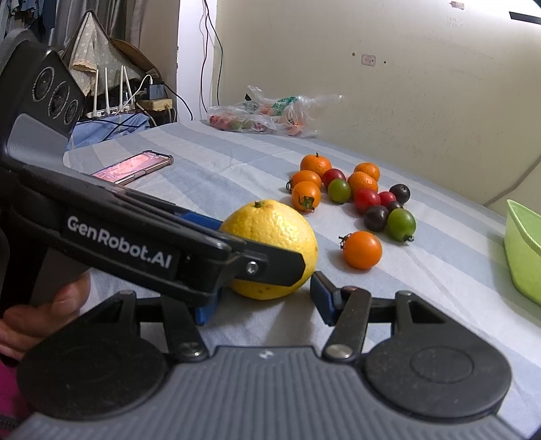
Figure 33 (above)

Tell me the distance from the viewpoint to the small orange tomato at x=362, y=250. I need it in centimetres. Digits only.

17.1

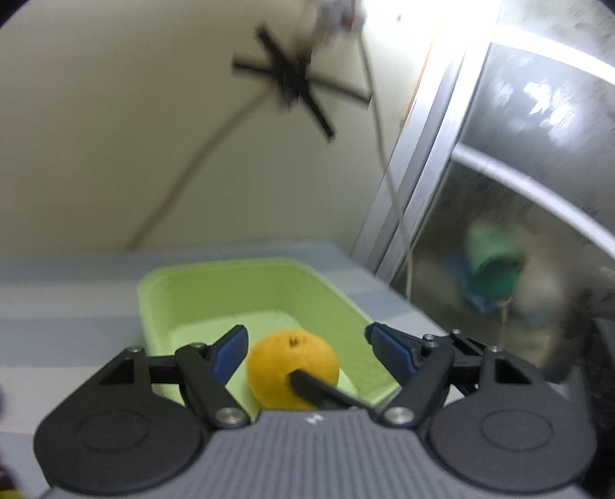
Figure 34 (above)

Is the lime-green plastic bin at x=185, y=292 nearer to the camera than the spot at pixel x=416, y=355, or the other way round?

spot at pixel x=416, y=355

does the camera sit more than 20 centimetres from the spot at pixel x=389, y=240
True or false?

True.

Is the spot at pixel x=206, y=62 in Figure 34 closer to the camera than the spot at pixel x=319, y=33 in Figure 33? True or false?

True.

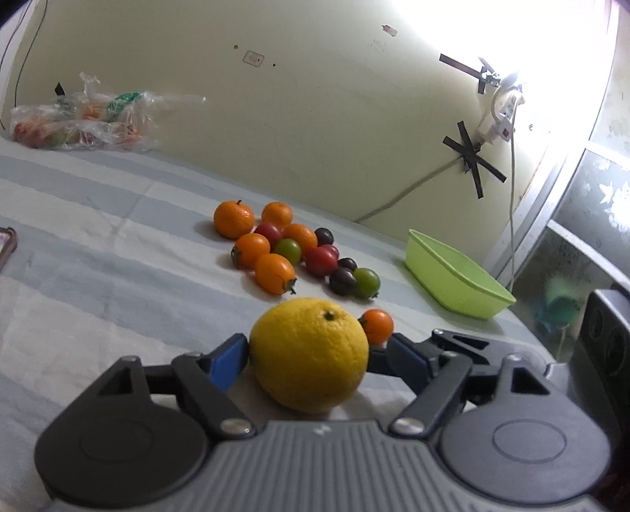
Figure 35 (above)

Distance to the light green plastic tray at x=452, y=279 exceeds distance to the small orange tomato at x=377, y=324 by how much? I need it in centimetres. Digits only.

12.8

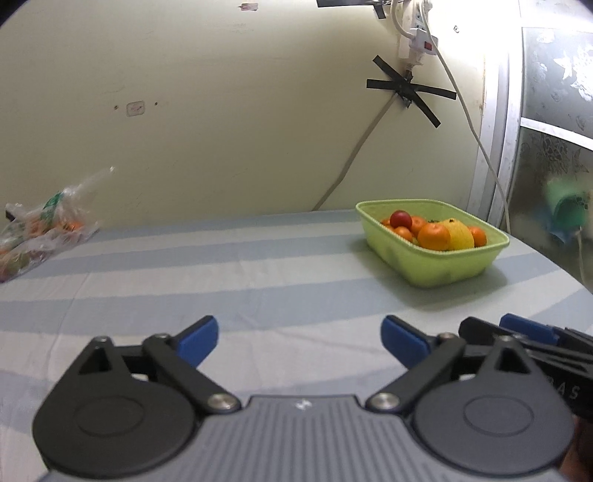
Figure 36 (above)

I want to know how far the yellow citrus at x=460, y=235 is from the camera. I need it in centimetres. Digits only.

28.0

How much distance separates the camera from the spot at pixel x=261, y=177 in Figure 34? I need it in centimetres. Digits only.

35.6

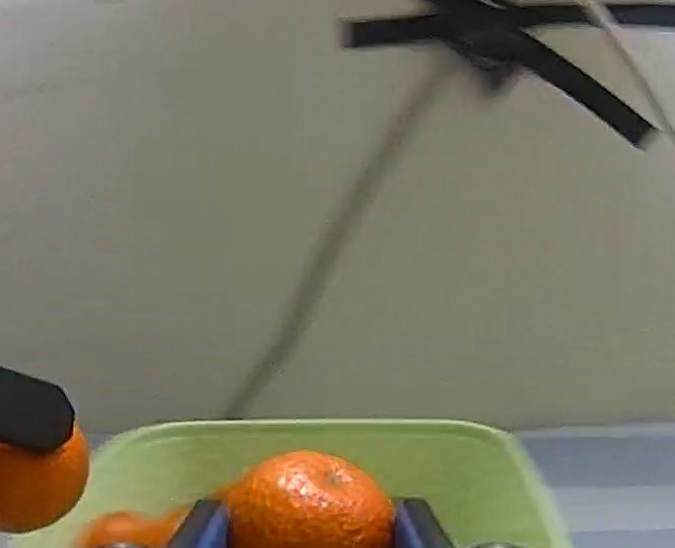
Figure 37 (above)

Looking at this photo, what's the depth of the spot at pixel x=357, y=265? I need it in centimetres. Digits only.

47.2

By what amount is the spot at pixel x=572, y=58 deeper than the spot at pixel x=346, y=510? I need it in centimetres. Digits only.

30.9

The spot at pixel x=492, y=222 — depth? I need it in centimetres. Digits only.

46.0

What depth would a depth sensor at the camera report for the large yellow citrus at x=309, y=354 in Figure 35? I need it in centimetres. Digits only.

11.3

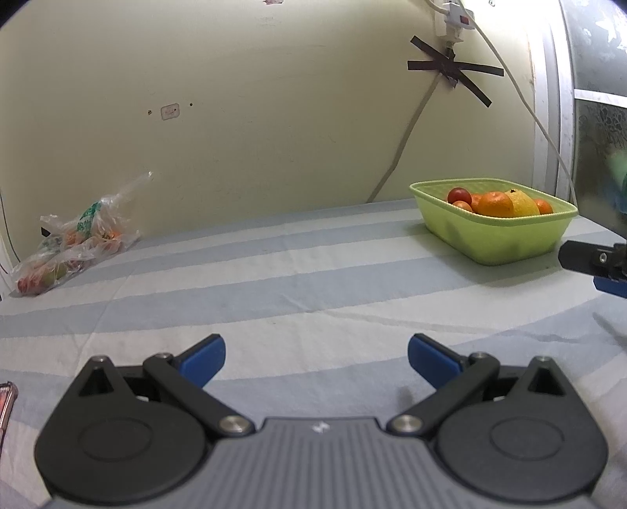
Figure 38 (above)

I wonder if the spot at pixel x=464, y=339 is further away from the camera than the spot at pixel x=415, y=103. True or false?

False.

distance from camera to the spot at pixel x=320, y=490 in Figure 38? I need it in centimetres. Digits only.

4.1

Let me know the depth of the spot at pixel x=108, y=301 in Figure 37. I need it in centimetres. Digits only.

49.0

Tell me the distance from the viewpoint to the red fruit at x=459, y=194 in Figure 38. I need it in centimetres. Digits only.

31.2

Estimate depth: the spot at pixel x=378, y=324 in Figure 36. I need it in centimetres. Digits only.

23.7

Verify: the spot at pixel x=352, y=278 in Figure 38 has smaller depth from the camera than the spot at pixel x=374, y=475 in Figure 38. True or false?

False.

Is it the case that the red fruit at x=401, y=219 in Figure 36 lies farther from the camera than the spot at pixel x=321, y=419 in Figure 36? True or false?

True.

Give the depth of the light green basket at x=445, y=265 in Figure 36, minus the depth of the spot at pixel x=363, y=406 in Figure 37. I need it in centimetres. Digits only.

-23.1

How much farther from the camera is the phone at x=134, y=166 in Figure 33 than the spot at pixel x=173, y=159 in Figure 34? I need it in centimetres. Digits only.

4.3

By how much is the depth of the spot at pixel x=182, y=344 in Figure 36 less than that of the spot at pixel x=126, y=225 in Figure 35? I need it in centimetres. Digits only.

11.3

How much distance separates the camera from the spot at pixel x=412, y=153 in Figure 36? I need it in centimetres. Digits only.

51.5

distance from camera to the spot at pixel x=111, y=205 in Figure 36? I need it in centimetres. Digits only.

41.0

